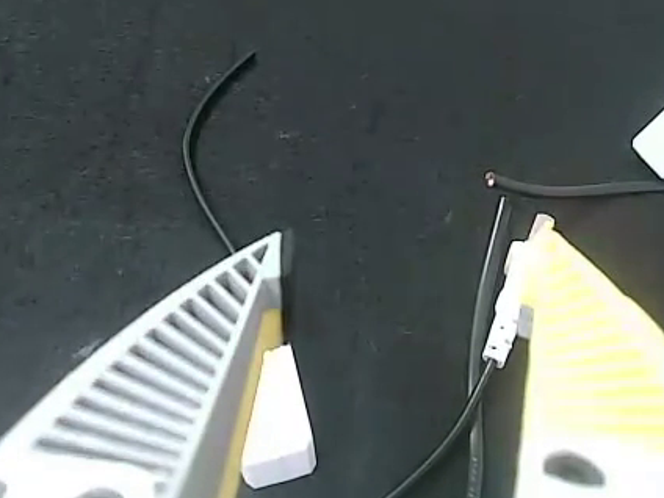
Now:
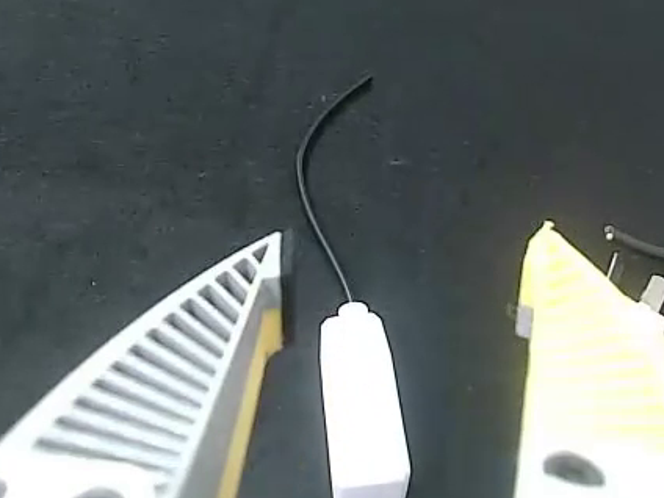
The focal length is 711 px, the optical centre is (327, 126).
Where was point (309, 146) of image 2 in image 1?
[195, 129]
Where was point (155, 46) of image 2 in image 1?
[25, 44]
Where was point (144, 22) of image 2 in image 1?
[11, 21]
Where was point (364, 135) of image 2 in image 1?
[251, 112]
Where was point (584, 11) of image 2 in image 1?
out of view
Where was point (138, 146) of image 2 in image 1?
[15, 151]
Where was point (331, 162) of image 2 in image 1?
[219, 142]
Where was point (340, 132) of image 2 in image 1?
[227, 111]
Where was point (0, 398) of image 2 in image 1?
out of view
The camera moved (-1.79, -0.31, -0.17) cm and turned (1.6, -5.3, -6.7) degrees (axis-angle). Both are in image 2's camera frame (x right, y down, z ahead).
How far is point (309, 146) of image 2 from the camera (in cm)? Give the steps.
Same point in image 1: (195, 129)
Lens distortion: small
Without the rotation = (195, 129) rotated by (-1.6, 5.3, 6.7) degrees = (261, 137)
Disparity in x = 261 - 309 = -48 px
Pixels from centre = 261 - 327 = -66 px
Depth = (focal length × move right - pixels from centre × move ahead) / disparity = (711 × (-1.79) - (-66) × (-0.17)) / (-48) = (-1272.69 - 11.22) / (-48) = -1283.91 / (-48) = 26.7 cm
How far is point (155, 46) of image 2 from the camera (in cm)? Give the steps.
Same point in image 1: (25, 44)
Lens distortion: small
Without the rotation = (25, 44) rotated by (-1.6, 5.3, 6.7) degrees = (111, 37)
Disparity in x = 111 - 155 = -44 px
Pixels from centre = 111 - 327 = -216 px
Depth = (focal length × move right - pixels from centre × move ahead) / disparity = (711 × (-1.79) - (-216) × (-0.17)) / (-44) = (-1272.69 - 36.72) / (-44) = -1309.41 / (-44) = 29.8 cm
